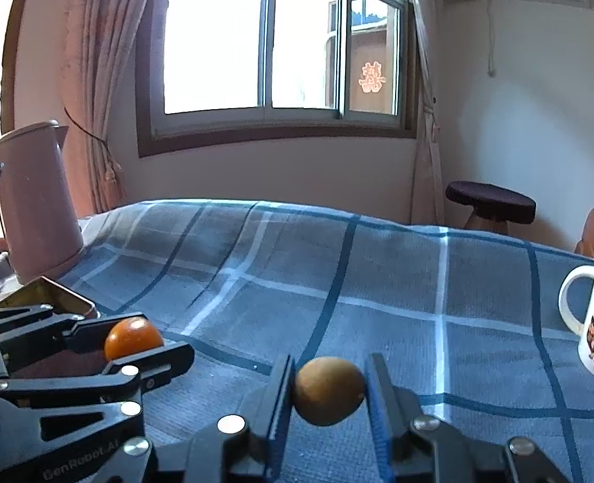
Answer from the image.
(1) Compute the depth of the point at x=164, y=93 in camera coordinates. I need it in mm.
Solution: About 1092 mm.
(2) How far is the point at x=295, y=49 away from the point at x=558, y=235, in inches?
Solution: About 82.7 in.
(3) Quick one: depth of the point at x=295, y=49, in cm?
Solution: About 149.4 cm.
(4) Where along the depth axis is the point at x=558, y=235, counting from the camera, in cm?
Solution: About 171.5 cm.
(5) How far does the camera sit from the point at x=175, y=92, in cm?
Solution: About 117.8 cm.
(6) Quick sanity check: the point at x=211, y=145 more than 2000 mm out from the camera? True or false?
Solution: False.
